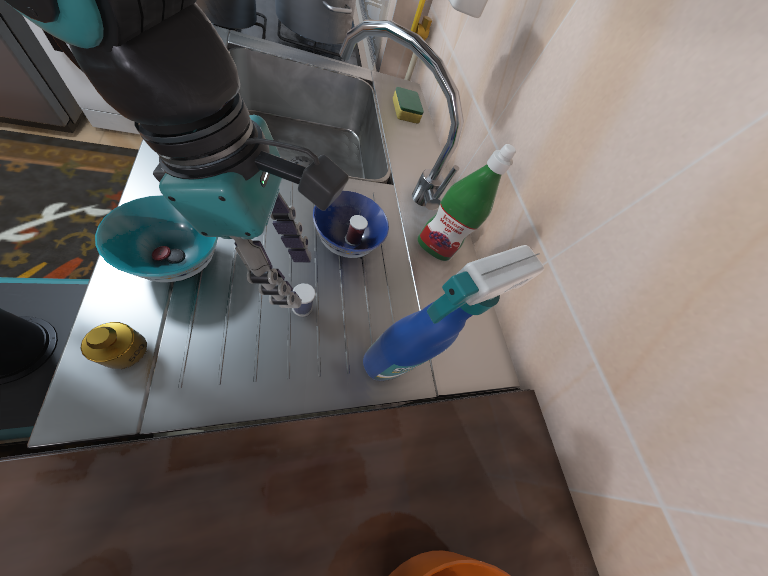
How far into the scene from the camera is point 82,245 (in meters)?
1.182

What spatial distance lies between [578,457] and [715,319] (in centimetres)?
23.3

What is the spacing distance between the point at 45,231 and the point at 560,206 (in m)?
1.852

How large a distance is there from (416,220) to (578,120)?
29.1 centimetres

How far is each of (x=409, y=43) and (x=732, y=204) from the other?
450mm

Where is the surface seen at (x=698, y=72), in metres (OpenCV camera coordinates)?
(0.303, -0.208, 0.266)

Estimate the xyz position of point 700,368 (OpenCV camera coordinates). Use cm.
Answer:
(29.9, 7.6, 26.1)

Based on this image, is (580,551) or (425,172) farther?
(425,172)

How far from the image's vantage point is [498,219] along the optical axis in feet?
1.702

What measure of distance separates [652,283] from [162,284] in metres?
0.589

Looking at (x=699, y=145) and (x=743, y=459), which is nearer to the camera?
(x=743, y=459)

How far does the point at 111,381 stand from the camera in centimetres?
30.8

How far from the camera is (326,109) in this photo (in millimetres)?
818

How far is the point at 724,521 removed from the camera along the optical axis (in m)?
0.245

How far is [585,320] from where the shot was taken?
363 mm

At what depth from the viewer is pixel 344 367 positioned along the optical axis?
0.390 metres

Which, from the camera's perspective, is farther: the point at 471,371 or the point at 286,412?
the point at 471,371

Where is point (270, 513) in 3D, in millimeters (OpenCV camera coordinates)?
(-114, 227, 278)

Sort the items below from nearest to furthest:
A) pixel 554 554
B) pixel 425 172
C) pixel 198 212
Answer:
1. pixel 198 212
2. pixel 554 554
3. pixel 425 172

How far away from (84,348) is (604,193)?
0.614 meters

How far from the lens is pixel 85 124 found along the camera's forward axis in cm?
145.6

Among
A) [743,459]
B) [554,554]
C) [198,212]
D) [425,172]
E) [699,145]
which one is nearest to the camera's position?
[198,212]

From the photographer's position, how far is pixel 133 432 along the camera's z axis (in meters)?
0.294
